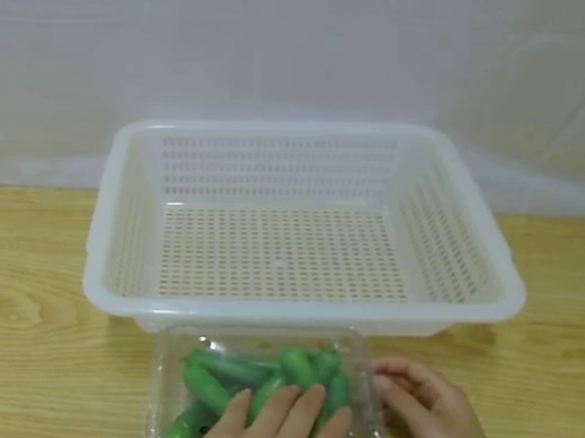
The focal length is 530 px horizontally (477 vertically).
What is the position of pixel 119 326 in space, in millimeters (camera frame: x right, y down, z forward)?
(-166, 115, 492)

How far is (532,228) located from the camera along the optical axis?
64.3 cm

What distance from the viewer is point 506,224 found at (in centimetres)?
65.1

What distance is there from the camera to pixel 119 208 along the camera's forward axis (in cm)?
48.8

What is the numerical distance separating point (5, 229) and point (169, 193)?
0.624 ft

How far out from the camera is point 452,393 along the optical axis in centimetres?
41.5

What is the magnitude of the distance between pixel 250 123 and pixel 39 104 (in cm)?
21.6

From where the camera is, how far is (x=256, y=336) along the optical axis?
42.3cm

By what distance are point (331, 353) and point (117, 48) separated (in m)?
0.355

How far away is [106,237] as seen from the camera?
0.443 meters

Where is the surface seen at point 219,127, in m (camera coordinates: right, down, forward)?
(-0.077, -0.106, 0.559)

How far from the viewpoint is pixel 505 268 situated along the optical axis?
1.491 ft

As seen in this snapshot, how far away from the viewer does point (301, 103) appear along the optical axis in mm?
550

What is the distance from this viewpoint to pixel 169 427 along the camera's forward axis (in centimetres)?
36.1

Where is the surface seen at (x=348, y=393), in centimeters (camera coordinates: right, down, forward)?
(4.5, 15.7, 43.8)

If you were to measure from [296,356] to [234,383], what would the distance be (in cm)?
5.6
